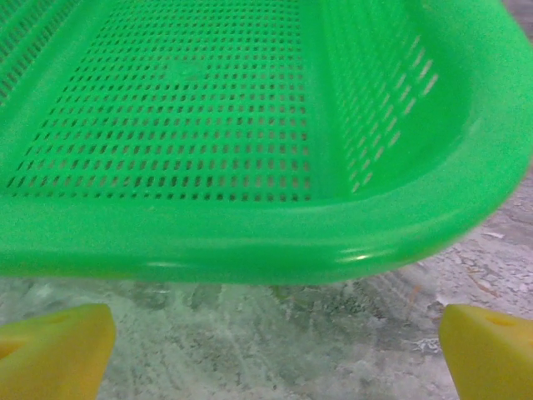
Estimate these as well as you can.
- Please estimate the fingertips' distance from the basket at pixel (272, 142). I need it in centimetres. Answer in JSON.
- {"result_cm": 12.3}
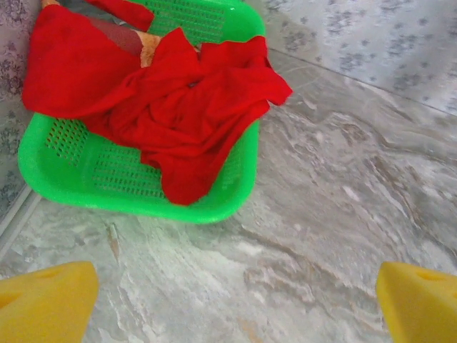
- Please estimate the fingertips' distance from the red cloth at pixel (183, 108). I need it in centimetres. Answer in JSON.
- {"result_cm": 36.1}
